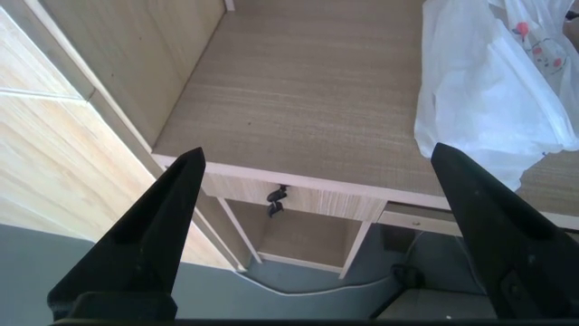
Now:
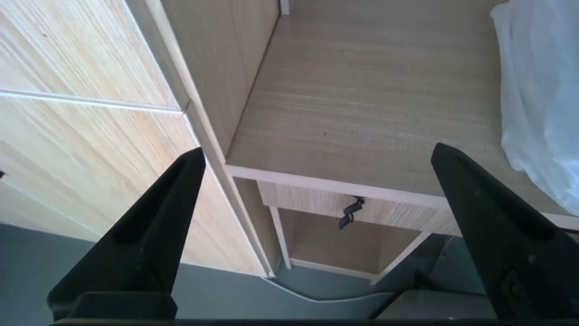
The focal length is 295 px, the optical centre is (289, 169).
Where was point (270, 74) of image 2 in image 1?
[207, 68]
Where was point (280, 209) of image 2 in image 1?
[227, 200]
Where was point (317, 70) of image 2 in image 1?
[253, 63]
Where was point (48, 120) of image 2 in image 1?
out of view
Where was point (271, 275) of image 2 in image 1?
[241, 269]
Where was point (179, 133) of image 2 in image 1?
[92, 122]
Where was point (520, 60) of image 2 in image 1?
[433, 51]
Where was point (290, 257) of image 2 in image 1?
[258, 251]
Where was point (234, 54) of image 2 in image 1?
[156, 48]
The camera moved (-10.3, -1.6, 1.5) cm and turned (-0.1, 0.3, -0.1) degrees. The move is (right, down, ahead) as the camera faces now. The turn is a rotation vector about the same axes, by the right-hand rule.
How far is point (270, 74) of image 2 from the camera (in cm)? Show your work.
Match in image 1: (207, 68)
Lens distortion: small
With the camera's turn undone = (207, 68) rotated by (0.1, -0.3, 0.1) degrees = (205, 67)
Parallax in x = 205 − 270 = -65 px
Pixels from centre = 205 − 289 = -84 px
Depth = (focal length × move right − pixels from centre × move ahead) / parallax = (295 × (-10.3) − (-84) × 1.5) / (-65) = (-3038.5 − (-126)) / (-65) = -2912.5 / (-65) = 44.8 cm
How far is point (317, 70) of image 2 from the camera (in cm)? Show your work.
Match in image 1: (253, 63)
Lens distortion: small
With the camera's turn undone = (253, 63) rotated by (0.1, -0.3, 0.1) degrees = (252, 62)
Parallax in x = 252 − 317 = -65 px
Pixels from centre = 252 − 289 = -37 px
Depth = (focal length × move right − pixels from centre × move ahead) / parallax = (295 × (-10.3) − (-37) × 1.5) / (-65) = (-3038.5 − (-55.5)) / (-65) = -2983 / (-65) = 45.9 cm
